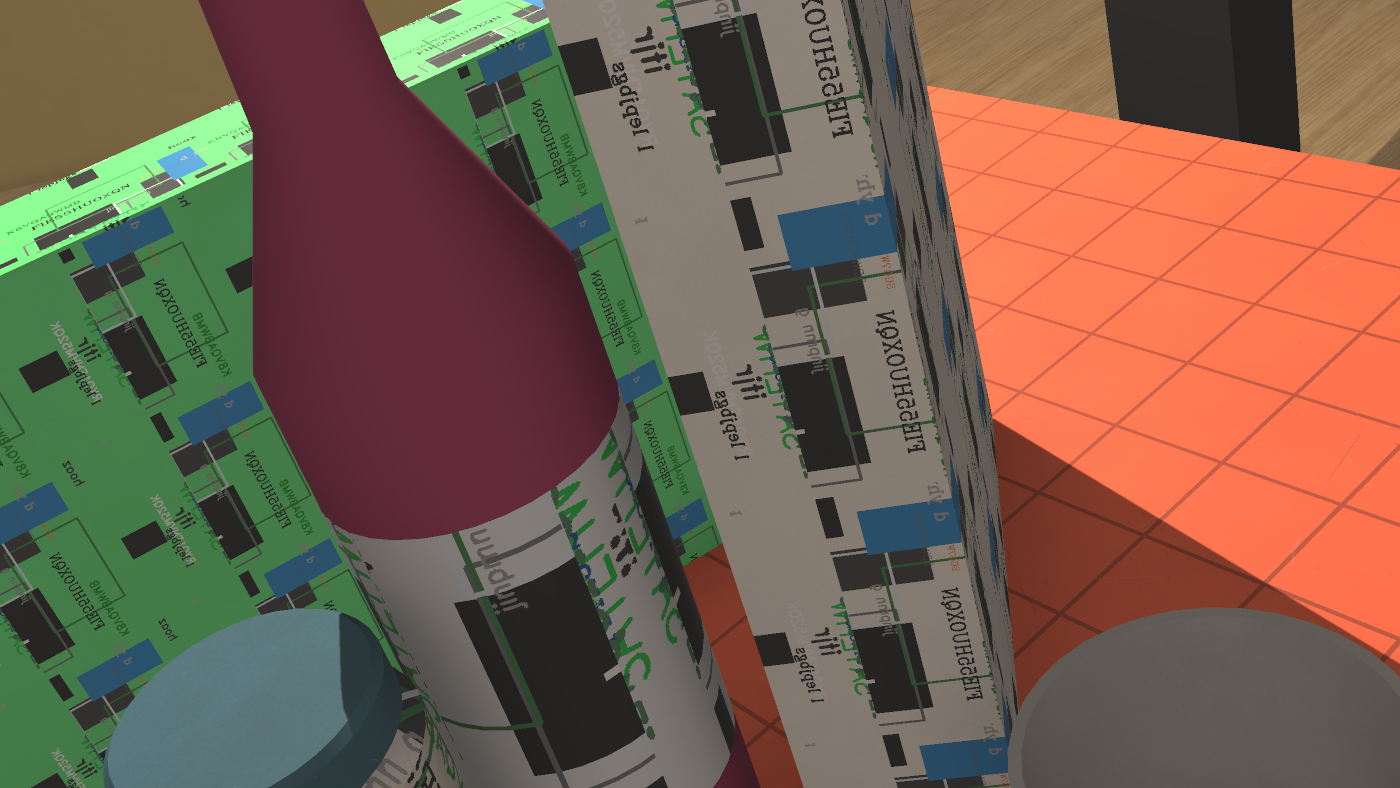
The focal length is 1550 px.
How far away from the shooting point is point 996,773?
394 mm

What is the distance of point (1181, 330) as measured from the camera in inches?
23.15

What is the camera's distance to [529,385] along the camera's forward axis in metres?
0.331

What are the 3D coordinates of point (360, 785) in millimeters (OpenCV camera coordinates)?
(-70, 80, 319)

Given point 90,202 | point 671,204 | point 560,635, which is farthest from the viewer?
point 90,202

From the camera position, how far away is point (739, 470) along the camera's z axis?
0.346 meters

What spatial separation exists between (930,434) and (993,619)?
9.6 centimetres

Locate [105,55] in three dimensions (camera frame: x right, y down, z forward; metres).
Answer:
(-1.442, -0.821, 3.769)

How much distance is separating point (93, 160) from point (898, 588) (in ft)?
12.977

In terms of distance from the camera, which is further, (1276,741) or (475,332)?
(1276,741)

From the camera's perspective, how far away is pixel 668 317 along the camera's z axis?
0.325 meters

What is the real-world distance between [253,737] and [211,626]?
0.502 ft

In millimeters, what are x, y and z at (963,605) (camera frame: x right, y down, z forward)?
(61, 49, 363)

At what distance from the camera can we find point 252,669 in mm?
340

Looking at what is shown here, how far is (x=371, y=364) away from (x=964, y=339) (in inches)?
8.78

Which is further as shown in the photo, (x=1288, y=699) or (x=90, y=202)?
(x=90, y=202)

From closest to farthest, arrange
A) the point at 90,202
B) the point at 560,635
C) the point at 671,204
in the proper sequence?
the point at 671,204 < the point at 560,635 < the point at 90,202

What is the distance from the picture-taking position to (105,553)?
43.9 cm

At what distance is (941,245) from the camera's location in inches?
17.63

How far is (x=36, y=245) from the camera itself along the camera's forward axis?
0.409m

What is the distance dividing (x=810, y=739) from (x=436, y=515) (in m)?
0.119

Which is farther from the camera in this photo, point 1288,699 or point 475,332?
point 1288,699

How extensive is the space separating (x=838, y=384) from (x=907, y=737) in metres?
0.108
